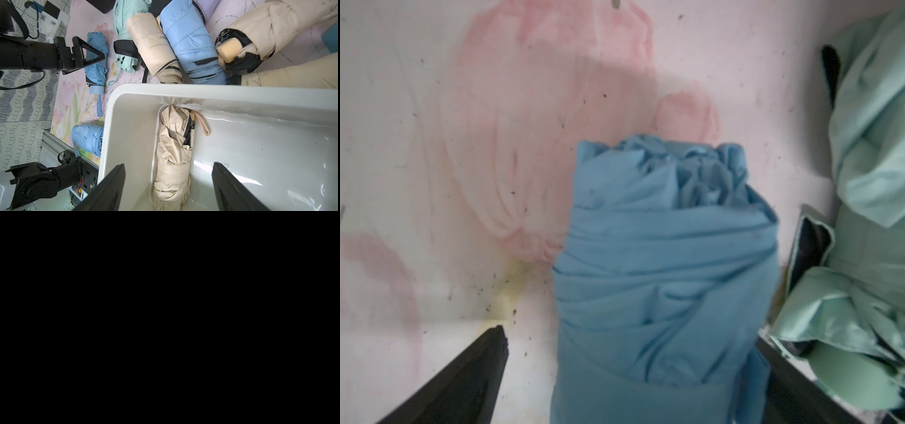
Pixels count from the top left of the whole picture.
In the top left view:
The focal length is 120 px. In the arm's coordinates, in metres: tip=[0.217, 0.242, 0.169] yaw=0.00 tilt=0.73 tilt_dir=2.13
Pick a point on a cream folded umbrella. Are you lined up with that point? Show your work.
Cream folded umbrella: pixel (173, 142)
Spot straight below the gripper: (201, 141)
Gap right in the image ≈ -0.036 m
Gap up in the image ≈ 0.004 m
Image right, in the arm's axes = (cos(yaw), sin(yaw)) = (cos(0.00), sin(0.00)) = (1.000, 0.000)
Image up, in the arm's axes = (-sin(yaw), cos(yaw)) = (0.000, 1.000)
Move = gap right * image right + gap up * image up = -0.036 * (1.000, 0.000) + 0.004 * (0.000, 1.000) = (-0.036, 0.004) m
New position = tip + move = (0.217, 0.242) + (-0.036, 0.004) = (0.181, 0.246) m
Distance to move = sqrt((-0.036)^2 + 0.004^2) = 0.036 m
Lined up (within 0.02 m)? 0.036 >= 0.02, so no
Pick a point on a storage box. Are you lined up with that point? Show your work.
Storage box: pixel (200, 90)
Spot straight below the gripper: (201, 141)
Gap right in the image ≈ 0.026 m
Gap up in the image ≈ 0.062 m
Image right, in the arm's axes = (cos(yaw), sin(yaw)) = (cos(0.00), sin(0.00)) = (1.000, 0.000)
Image up, in the arm's axes = (-sin(yaw), cos(yaw)) = (0.000, 1.000)
Move = gap right * image right + gap up * image up = 0.026 * (1.000, 0.000) + 0.062 * (0.000, 1.000) = (0.026, 0.062) m
New position = tip + move = (0.217, 0.242) + (0.026, 0.062) = (0.243, 0.304) m
Distance to move = sqrt(0.026^2 + 0.062^2) = 0.067 m
Lined up (within 0.02 m)? 0.067 >= 0.02, so no
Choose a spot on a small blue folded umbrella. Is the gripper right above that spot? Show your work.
Small blue folded umbrella: pixel (95, 71)
Spot straight below the gripper: (201, 141)
Gap right in the image ≈ -0.284 m
Gap up in the image ≈ 0.167 m
Image right, in the arm's axes = (cos(yaw), sin(yaw)) = (cos(0.00), sin(0.00)) = (1.000, 0.000)
Image up, in the arm's axes = (-sin(yaw), cos(yaw)) = (0.000, 1.000)
Move = gap right * image right + gap up * image up = -0.284 * (1.000, 0.000) + 0.167 * (0.000, 1.000) = (-0.284, 0.167) m
New position = tip + move = (0.217, 0.242) + (-0.284, 0.167) = (-0.067, 0.409) m
Distance to move = sqrt((-0.284)^2 + 0.167^2) = 0.329 m
Lined up (within 0.02 m)? 0.329 >= 0.02, so no
